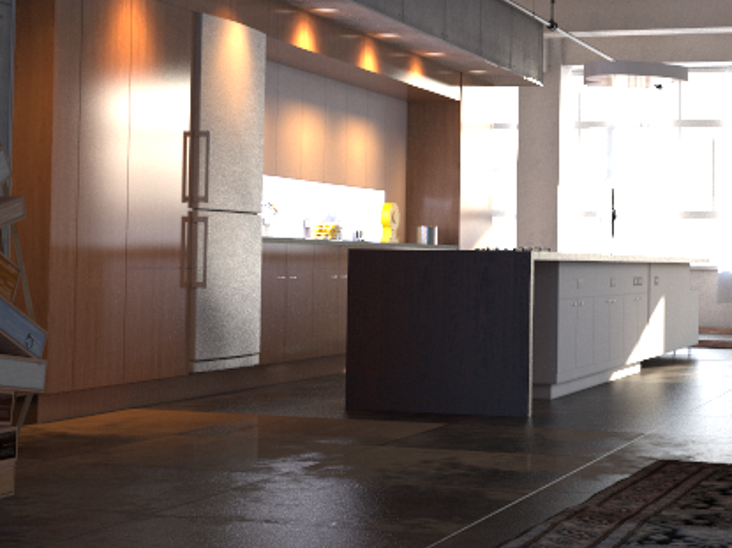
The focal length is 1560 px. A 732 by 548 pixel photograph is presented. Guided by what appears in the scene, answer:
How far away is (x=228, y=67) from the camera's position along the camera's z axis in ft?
33.3

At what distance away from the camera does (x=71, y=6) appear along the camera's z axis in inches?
336

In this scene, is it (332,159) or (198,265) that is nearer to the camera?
(198,265)

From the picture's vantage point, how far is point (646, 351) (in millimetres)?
12877

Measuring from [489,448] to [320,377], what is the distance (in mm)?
4444

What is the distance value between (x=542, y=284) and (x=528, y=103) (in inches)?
410

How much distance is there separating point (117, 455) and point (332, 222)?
7.09 m

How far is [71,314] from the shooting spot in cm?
862

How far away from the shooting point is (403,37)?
12.7 meters

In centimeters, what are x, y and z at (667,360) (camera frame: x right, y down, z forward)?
(281, 80, 1443)

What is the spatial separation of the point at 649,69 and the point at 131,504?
9.74 meters

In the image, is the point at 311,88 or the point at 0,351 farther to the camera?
the point at 311,88

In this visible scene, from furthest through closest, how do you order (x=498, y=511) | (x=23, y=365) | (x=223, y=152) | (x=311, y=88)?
1. (x=311, y=88)
2. (x=223, y=152)
3. (x=23, y=365)
4. (x=498, y=511)

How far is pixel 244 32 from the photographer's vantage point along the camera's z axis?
10.4 m

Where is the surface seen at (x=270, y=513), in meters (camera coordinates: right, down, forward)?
(-0.33, 0.84, 5.54)

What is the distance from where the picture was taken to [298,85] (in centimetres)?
1272

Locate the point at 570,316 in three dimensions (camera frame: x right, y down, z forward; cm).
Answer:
(137, 28, 1041)

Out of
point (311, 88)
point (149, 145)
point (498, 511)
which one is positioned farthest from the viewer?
point (311, 88)

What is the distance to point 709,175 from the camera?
22298 mm

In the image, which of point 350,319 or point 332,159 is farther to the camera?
point 332,159

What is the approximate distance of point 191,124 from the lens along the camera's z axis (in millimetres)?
9848

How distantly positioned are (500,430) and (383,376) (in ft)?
4.09

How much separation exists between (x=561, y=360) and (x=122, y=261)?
297 cm
